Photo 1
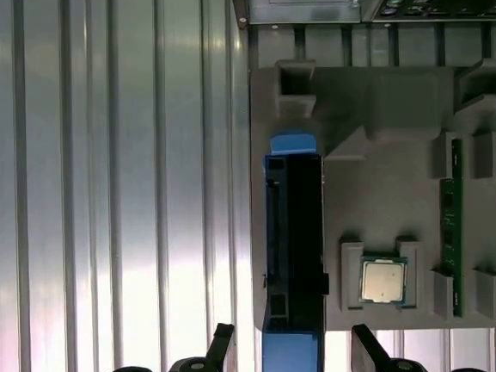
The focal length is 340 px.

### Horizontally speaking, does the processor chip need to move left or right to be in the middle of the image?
left

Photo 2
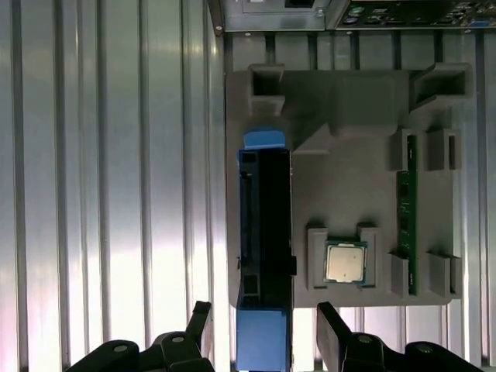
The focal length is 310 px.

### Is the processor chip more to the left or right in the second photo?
right

